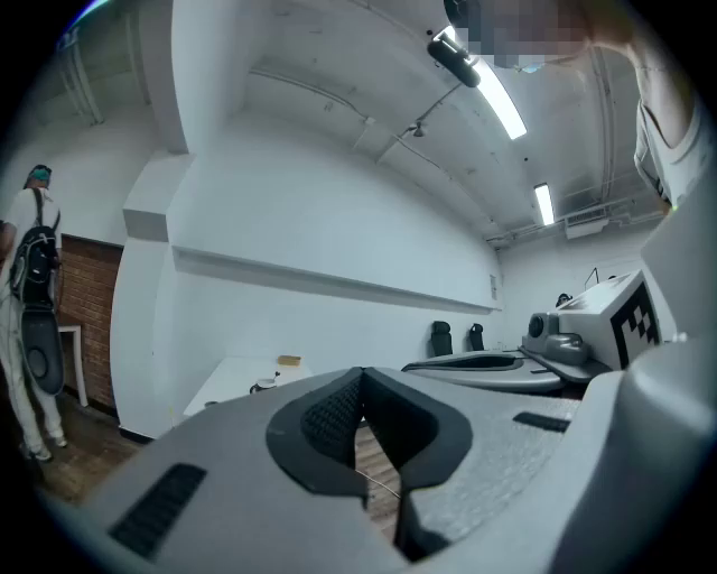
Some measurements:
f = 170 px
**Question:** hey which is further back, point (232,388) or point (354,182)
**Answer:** point (354,182)

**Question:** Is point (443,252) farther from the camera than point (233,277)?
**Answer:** Yes

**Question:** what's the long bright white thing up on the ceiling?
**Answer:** A ceiling light

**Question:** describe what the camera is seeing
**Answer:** A wide-angle view of a white-walled room with grey gripper hardware up close, a white table behind it, a person wearing a backpack-like rig on the left and another person partly visible at the top right.

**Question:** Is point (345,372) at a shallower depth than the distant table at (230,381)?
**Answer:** Yes

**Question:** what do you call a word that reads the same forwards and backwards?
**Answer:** It's called a palindrome.

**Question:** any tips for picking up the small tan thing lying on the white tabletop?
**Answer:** Grip it gently by its sides

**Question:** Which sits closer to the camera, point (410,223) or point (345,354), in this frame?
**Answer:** point (345,354)

